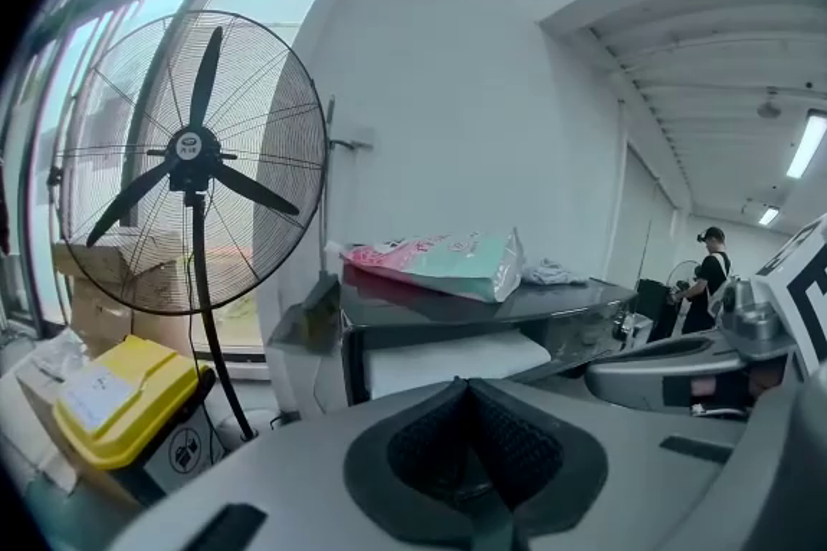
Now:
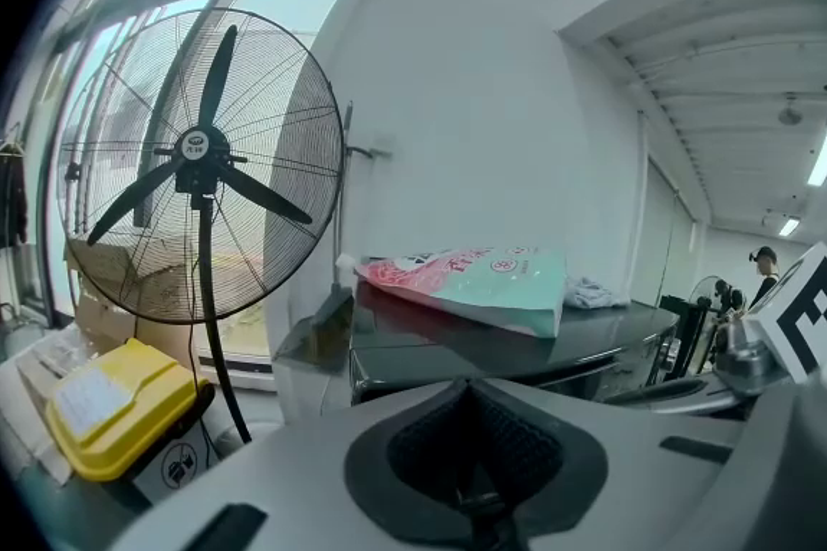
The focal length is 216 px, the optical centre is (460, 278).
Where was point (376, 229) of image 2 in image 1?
[359, 218]
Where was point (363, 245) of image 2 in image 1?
[347, 232]
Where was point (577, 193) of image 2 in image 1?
[554, 180]
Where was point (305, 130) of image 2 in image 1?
[288, 126]
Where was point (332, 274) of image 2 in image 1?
[320, 261]
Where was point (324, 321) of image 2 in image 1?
[313, 306]
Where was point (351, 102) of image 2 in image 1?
[333, 97]
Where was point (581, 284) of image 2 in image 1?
[543, 263]
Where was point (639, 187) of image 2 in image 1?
[617, 175]
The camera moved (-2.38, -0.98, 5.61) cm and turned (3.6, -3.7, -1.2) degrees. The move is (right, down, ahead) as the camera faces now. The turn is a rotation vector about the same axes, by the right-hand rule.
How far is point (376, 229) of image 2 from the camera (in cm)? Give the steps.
Match in image 1: (359, 218)
Lens distortion: small
With the camera's turn undone = (359, 218) rotated by (-3.6, 3.7, 1.2) degrees = (378, 232)
Disparity in y = 232 − 229 = 3 px, too small to triangulate
Depth ≈ 73.0 cm
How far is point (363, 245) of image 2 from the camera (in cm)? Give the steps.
Match in image 1: (347, 232)
Lens distortion: too large to triangulate
Depth ≈ 72.2 cm
